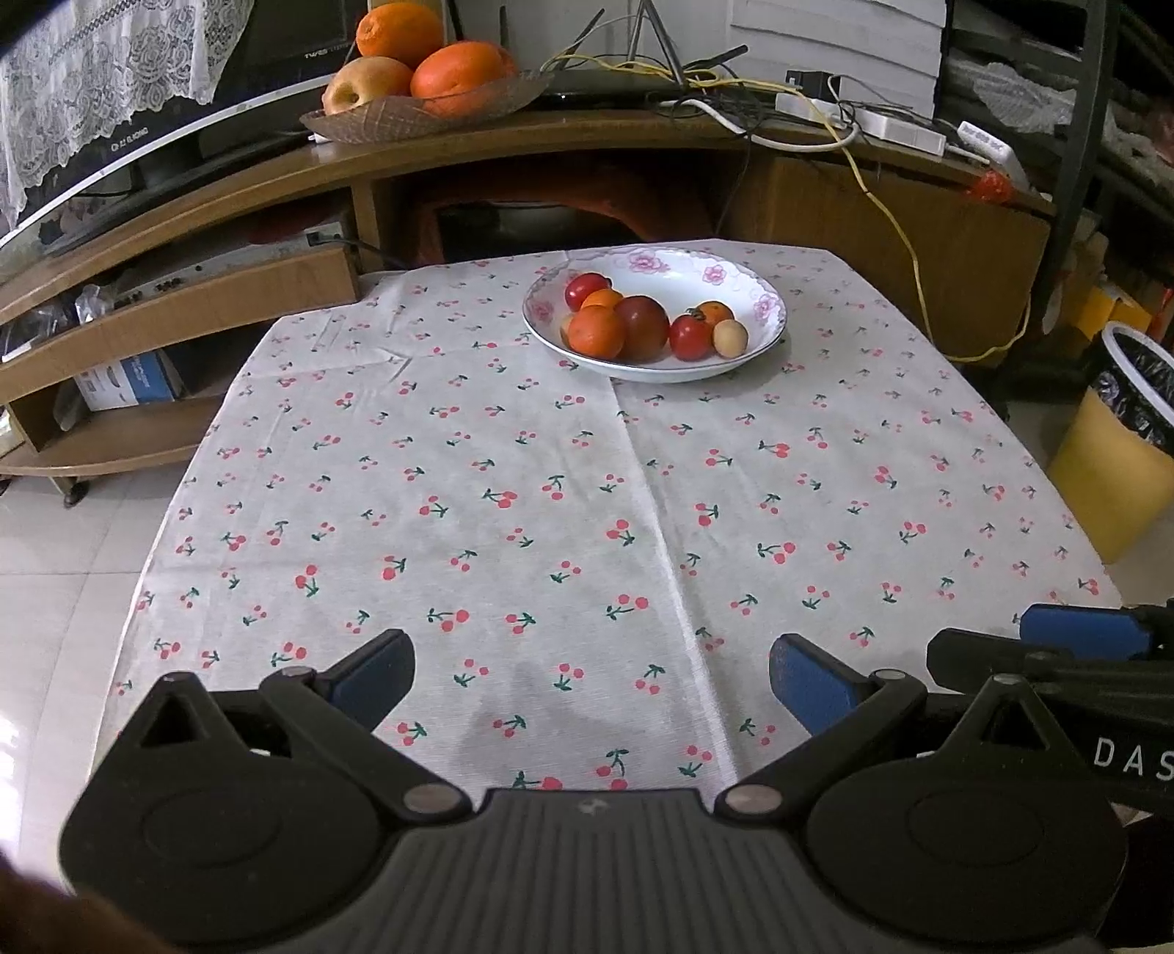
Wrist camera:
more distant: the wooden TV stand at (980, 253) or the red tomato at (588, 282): the wooden TV stand
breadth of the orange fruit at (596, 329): 4 centimetres
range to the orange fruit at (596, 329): 31 centimetres
